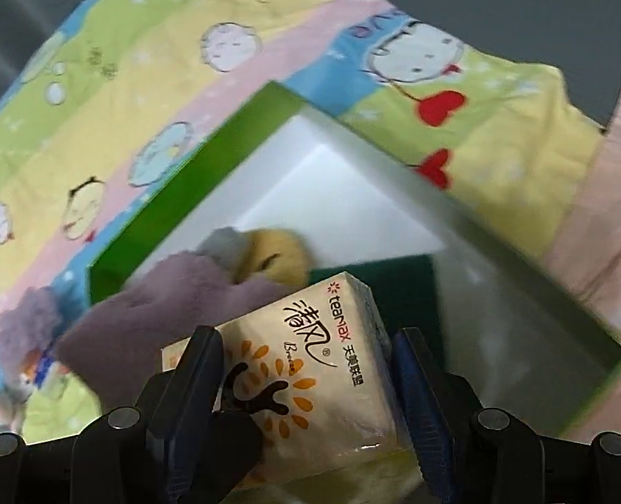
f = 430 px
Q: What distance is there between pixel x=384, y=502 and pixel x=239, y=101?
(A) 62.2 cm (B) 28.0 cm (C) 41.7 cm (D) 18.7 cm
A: (C)
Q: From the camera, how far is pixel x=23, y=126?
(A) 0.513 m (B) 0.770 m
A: (A)
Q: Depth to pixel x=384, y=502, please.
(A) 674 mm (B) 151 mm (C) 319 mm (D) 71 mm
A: (B)
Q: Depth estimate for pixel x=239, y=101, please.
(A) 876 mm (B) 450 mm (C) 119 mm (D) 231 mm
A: (B)
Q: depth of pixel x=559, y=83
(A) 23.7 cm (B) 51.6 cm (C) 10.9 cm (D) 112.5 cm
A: (A)
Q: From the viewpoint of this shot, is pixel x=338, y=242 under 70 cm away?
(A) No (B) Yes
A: (B)
